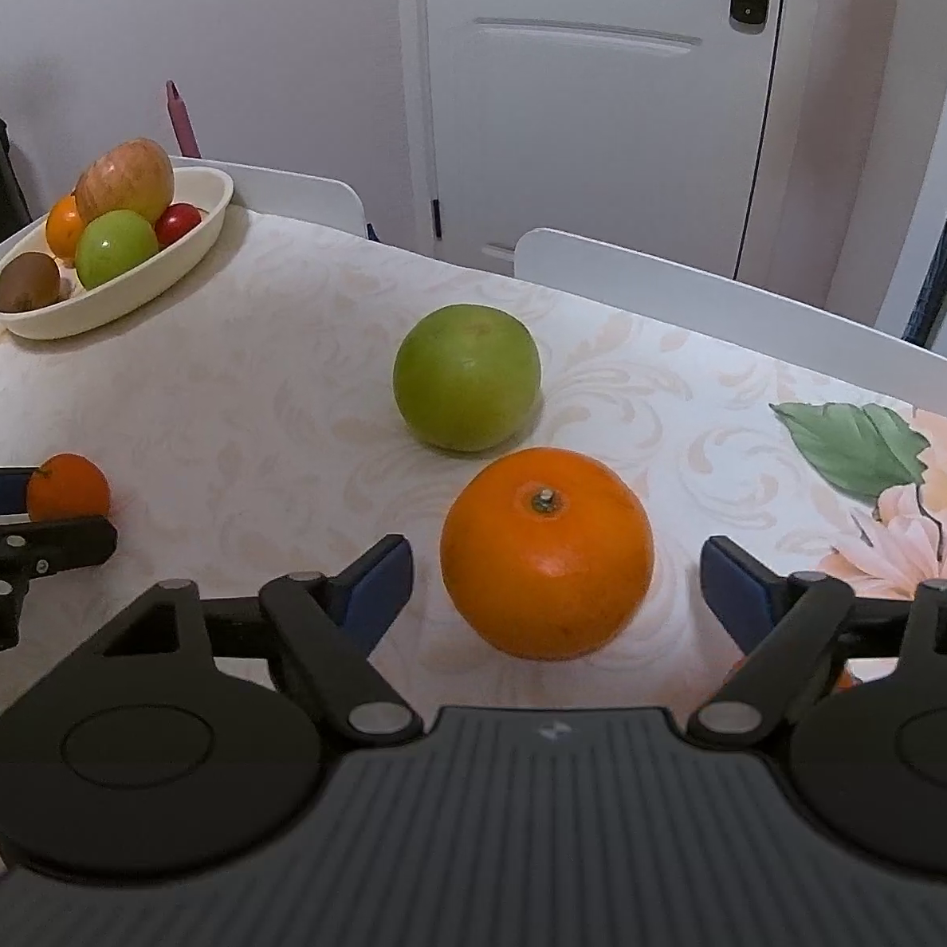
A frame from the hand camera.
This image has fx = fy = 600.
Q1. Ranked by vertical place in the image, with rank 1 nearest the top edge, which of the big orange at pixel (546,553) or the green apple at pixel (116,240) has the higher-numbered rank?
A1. the big orange

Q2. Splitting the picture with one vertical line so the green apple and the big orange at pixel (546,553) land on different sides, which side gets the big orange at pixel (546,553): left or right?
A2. right

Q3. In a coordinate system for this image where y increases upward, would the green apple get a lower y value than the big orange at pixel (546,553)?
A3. no

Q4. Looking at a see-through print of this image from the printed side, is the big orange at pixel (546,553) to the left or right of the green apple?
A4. right

